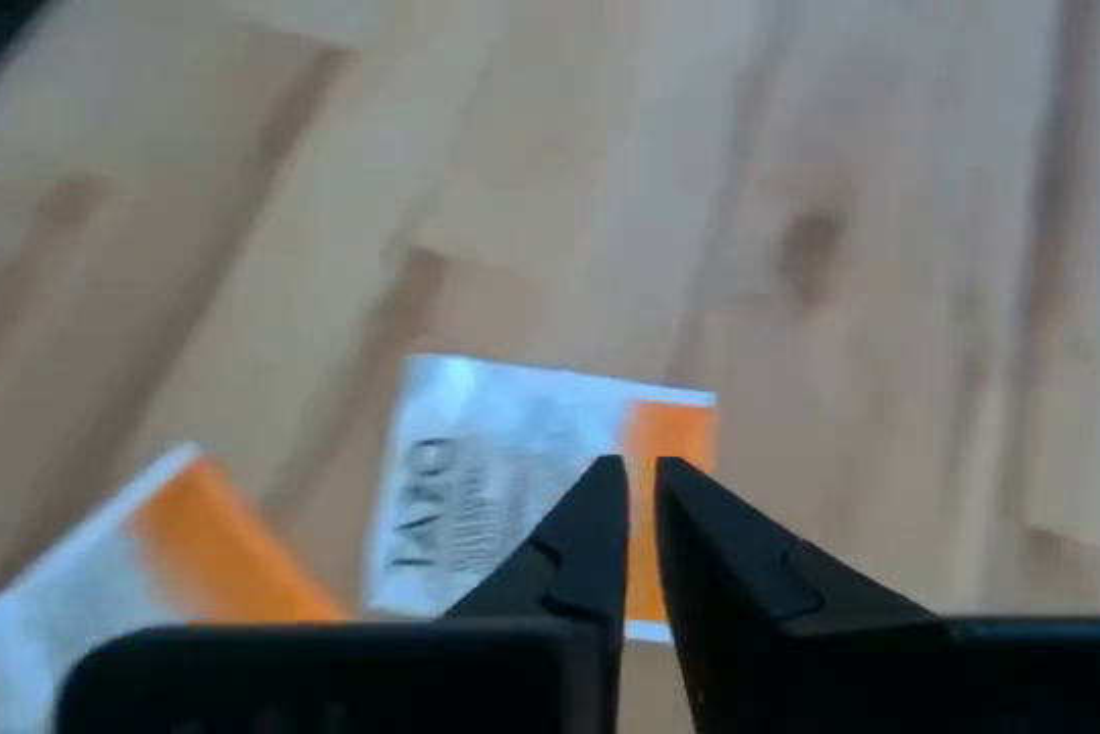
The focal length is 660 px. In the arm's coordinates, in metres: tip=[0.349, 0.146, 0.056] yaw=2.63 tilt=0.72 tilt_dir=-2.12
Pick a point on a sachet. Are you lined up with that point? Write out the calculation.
Sachet: pixel (516, 500)
Where the gripper would land if lowered straight down: (618, 530)
Gap right in the image ≈ -0.026 m
Gap up in the image ≈ 0.007 m
Image right, in the arm's axes = (cos(yaw), sin(yaw)) = (cos(2.63), sin(2.63)) = (-0.872, 0.490)
Image up, in the arm's axes = (-sin(yaw), cos(yaw)) = (-0.490, -0.872)
Move = gap right * image right + gap up * image up = -0.026 * (-0.872, 0.490) + 0.007 * (-0.490, -0.872) = (0.019, -0.019) m
New position = tip + move = (0.349, 0.146) + (0.019, -0.019) = (0.368, 0.127) m
Distance to move = sqrt(0.019^2 + (-0.019)^2) = 0.027 m
Lined up (within 0.02 m)? 0.027 >= 0.02, so no
